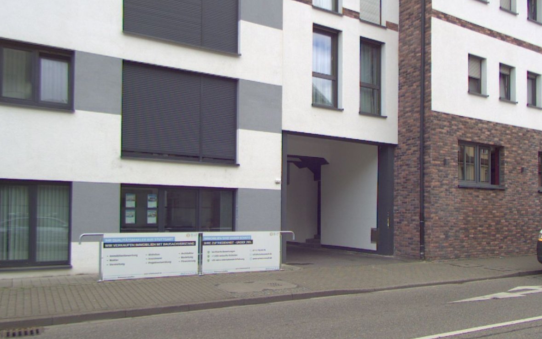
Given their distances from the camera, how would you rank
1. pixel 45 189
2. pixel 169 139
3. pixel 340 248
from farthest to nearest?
pixel 340 248 > pixel 169 139 > pixel 45 189

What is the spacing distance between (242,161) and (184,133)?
1655 millimetres

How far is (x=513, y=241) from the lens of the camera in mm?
15548

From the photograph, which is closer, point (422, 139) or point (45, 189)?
point (45, 189)

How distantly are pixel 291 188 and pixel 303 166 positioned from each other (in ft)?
4.31

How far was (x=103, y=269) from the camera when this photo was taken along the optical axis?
8.90m

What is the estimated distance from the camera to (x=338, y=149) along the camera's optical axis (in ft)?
55.4

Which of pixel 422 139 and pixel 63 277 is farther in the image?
pixel 422 139

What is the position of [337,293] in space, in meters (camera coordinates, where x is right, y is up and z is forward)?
(1.30, -2.33, 8.75)

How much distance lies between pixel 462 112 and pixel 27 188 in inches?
489

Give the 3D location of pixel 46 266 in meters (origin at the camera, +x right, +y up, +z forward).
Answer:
(-4.79, -1.99, 9.62)

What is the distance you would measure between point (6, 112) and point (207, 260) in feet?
16.5

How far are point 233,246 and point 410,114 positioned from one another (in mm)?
7349

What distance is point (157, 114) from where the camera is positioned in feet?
36.1

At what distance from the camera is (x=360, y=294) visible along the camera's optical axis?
354 inches

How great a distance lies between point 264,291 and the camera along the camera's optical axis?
862 centimetres

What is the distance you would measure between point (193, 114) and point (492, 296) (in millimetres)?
7781

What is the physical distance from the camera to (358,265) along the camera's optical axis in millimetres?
12252

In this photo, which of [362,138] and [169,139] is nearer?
[169,139]

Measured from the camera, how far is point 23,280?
9.24 meters

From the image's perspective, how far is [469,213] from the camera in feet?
47.0

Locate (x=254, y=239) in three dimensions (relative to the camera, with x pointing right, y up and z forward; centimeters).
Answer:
(-38, -159, 1065)

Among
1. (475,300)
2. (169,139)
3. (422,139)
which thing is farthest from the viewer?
(422,139)
